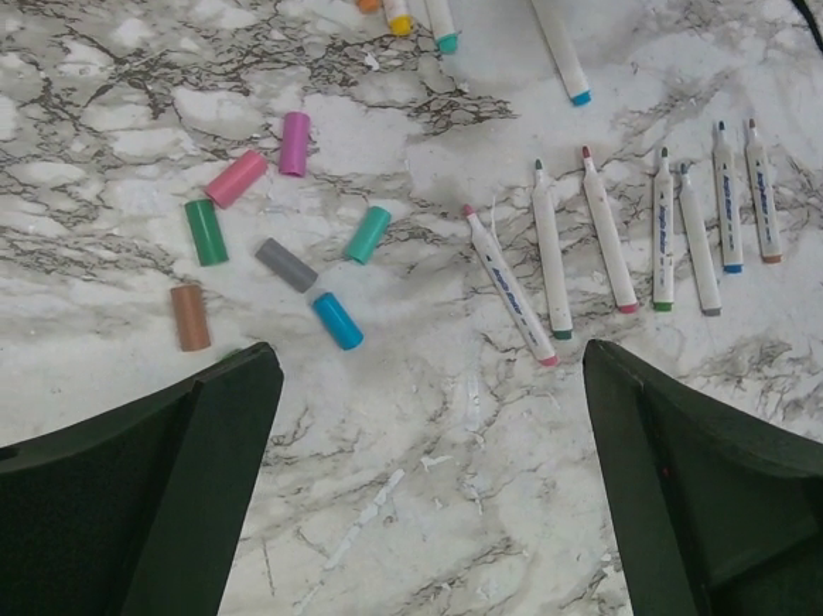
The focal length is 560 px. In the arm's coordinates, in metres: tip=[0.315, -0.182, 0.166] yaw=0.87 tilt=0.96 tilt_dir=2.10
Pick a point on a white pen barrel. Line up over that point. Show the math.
White pen barrel: pixel (432, 2)
Where the gripper would land: (316, 322)
Error right in the picture ≈ 0.062 m
Error up in the picture ≈ 0.176 m
Picture right, in the arm's axes = (cos(yaw), sin(yaw)) = (cos(0.87), sin(0.87)) = (0.645, 0.764)
Picture up, in the arm's axes = (-sin(yaw), cos(yaw)) = (-0.764, 0.645)
Move = error right · picture right + error up · picture up = 0.062 · (0.645, 0.764) + 0.176 · (-0.764, 0.645) = (-0.094, 0.161) m
New position = tip + move = (0.315, -0.182) + (-0.094, 0.161) = (0.221, -0.021) m
Distance to move = √((-0.094)² + 0.161²) = 0.186 m
Already lined up (within 0.02 m)? 0.186 ≥ 0.02, so no
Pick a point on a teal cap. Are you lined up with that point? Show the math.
Teal cap: pixel (375, 221)
Where the gripper would land: (316, 322)
Error right in the picture ≈ 0.029 m
Error up in the picture ≈ 0.052 m
Picture right, in the arm's axes = (cos(yaw), sin(yaw)) = (cos(0.87), sin(0.87)) = (0.645, 0.764)
Picture up, in the arm's axes = (-sin(yaw), cos(yaw)) = (-0.764, 0.645)
Move = error right · picture right + error up · picture up = 0.029 · (0.645, 0.764) + 0.052 · (-0.764, 0.645) = (-0.021, 0.056) m
New position = tip + move = (0.315, -0.182) + (-0.021, 0.056) = (0.294, -0.126) m
Distance to move = √((-0.021)² + 0.056²) = 0.060 m
Lined up (within 0.02 m)? 0.060 ≥ 0.02, so no
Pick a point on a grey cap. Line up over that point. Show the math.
Grey cap: pixel (272, 255)
Where the gripper would land: (316, 322)
Error right in the picture ≈ -0.022 m
Error up in the picture ≈ 0.034 m
Picture right, in the arm's axes = (cos(yaw), sin(yaw)) = (cos(0.87), sin(0.87)) = (0.645, 0.764)
Picture up, in the arm's axes = (-sin(yaw), cos(yaw)) = (-0.764, 0.645)
Move = error right · picture right + error up · picture up = -0.022 · (0.645, 0.764) + 0.034 · (-0.764, 0.645) = (-0.040, 0.005) m
New position = tip + move = (0.315, -0.182) + (-0.040, 0.005) = (0.275, -0.177) m
Distance to move = √((-0.040)² + 0.005²) = 0.040 m
Already lined up (within 0.02 m)? 0.040 ≥ 0.02, so no
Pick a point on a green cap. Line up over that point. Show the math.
Green cap: pixel (202, 216)
Where the gripper would land: (316, 322)
Error right in the picture ≈ -0.053 m
Error up in the picture ≈ 0.051 m
Picture right, in the arm's axes = (cos(yaw), sin(yaw)) = (cos(0.87), sin(0.87)) = (0.645, 0.764)
Picture up, in the arm's axes = (-sin(yaw), cos(yaw)) = (-0.764, 0.645)
Move = error right · picture right + error up · picture up = -0.053 · (0.645, 0.764) + 0.051 · (-0.764, 0.645) = (-0.073, -0.008) m
New position = tip + move = (0.315, -0.182) + (-0.073, -0.008) = (0.242, -0.190) m
Distance to move = √((-0.073)² + (-0.008)²) = 0.073 m
Already lined up (within 0.02 m)? 0.073 ≥ 0.02, so no
